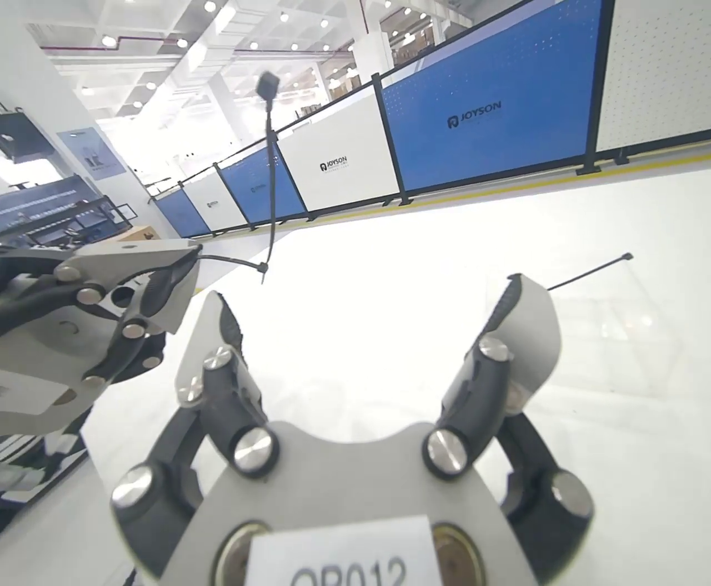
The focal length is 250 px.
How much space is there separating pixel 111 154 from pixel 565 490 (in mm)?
5007

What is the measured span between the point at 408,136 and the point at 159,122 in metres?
4.569

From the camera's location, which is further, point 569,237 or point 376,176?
point 376,176

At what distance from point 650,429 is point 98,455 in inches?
18.49

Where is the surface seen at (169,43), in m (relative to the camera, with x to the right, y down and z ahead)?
(-3.051, -3.504, 3.712)

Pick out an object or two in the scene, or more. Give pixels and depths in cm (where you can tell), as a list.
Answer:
- held zip tie (270, 183)
- white label (339, 550): 4.2 cm

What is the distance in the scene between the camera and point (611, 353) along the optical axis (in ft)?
0.589

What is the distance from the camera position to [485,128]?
146.9 cm

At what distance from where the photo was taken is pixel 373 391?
0.218 meters

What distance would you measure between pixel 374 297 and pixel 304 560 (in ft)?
0.959

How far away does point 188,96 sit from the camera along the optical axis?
4.147 meters

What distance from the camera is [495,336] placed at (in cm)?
7.9

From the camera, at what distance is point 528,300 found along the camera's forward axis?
3.30 inches

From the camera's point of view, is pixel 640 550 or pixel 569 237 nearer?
pixel 640 550

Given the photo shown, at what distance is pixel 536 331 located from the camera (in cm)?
7.8

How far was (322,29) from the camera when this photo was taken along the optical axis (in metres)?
4.540

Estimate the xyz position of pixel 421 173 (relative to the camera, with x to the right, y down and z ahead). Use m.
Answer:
(0.393, -0.793, 1.930)
